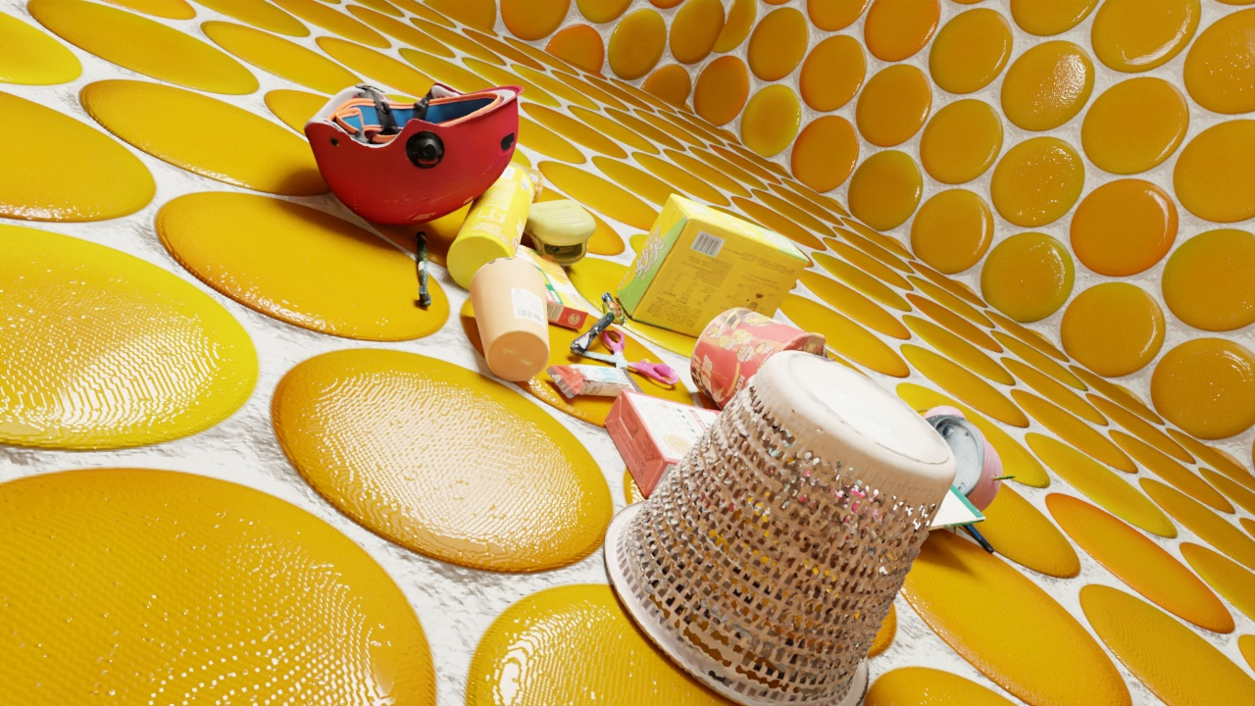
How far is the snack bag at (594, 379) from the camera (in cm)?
89.7
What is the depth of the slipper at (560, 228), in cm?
117.5
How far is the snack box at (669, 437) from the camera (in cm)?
83.2
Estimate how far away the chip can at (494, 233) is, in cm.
104.6
